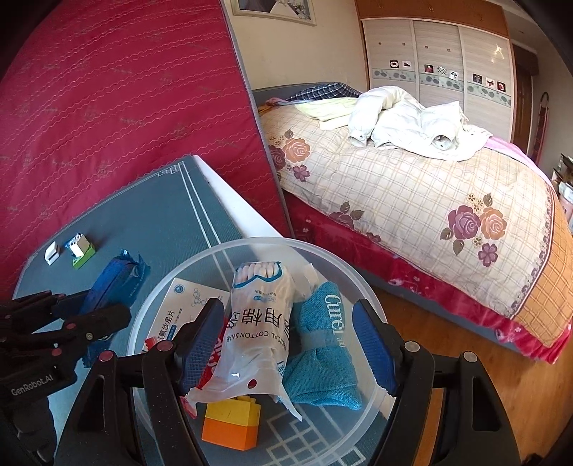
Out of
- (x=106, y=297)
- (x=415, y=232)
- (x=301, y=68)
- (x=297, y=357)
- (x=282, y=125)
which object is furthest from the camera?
(x=301, y=68)

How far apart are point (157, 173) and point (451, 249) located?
1017 millimetres

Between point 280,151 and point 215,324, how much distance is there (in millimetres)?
999

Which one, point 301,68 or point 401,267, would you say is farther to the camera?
point 301,68

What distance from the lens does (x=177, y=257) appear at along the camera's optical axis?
29.0 cm

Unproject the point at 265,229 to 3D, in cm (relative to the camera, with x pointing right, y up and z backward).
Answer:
(-3.0, 2.0, -31.4)

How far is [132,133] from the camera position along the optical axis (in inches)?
22.52

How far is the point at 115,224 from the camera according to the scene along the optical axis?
1.305 feet

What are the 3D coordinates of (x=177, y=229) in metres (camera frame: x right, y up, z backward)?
(-0.184, 0.025, -0.343)

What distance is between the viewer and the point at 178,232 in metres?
0.336

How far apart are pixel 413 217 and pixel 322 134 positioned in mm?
528

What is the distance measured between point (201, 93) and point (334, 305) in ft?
2.822

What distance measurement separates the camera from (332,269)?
0.211m

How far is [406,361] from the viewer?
0.215 feet

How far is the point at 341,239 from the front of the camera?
96.8cm

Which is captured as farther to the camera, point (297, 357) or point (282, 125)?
point (282, 125)

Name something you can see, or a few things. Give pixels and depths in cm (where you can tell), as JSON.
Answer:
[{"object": "white medicine box", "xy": [186, 305], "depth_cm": 19.2}, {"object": "yellow-orange block", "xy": [233, 419], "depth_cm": 11.3}, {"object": "clear round plastic bowl", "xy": [251, 247]}, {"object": "folded blue towel", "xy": [322, 358], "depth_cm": 13.9}, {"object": "packet", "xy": [115, 283], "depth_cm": 10.5}, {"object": "cotton swab bag", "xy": [258, 323], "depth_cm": 13.7}]

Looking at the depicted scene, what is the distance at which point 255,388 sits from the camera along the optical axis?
3.93 inches
